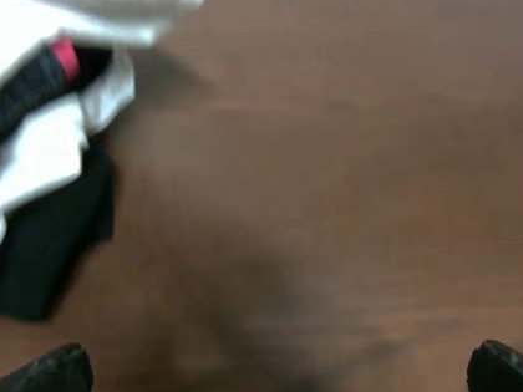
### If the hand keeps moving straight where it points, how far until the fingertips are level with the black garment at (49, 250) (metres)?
0.095 m

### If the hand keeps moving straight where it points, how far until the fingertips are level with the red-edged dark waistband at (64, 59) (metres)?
0.106 m

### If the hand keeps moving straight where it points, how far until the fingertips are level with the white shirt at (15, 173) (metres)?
0.087 m

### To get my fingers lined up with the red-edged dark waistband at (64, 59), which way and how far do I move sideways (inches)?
Left: 3.5 in

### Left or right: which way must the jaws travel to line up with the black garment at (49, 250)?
Left

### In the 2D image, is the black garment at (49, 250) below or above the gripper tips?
Above

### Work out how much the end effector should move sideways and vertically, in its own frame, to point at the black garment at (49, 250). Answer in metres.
Left: 0.111 m / down: 0.025 m

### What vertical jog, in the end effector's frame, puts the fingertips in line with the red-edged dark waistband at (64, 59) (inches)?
Up: 2.3 in

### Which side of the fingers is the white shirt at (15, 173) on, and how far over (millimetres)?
Left: 110 mm

